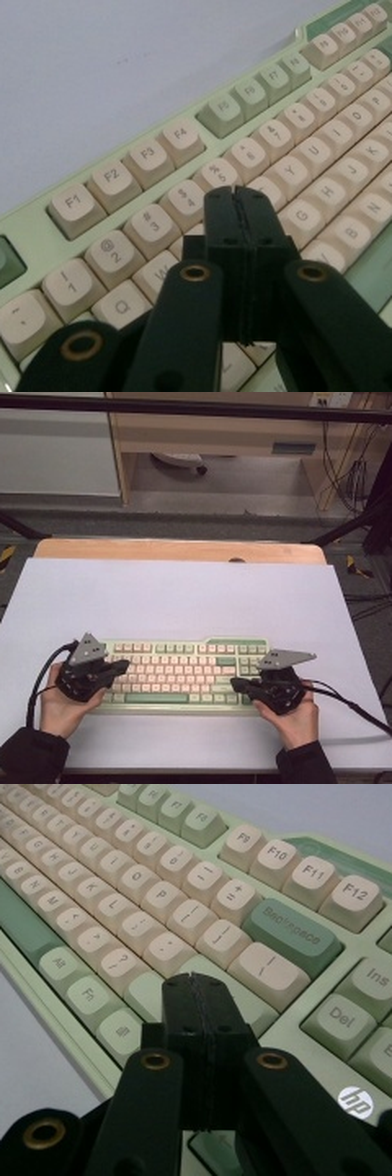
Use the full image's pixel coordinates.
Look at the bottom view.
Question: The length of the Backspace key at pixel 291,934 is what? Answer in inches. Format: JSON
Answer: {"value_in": 1.4}

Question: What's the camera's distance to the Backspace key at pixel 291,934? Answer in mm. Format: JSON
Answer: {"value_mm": 137}

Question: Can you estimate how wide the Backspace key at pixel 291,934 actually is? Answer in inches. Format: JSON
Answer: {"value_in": 0.7}

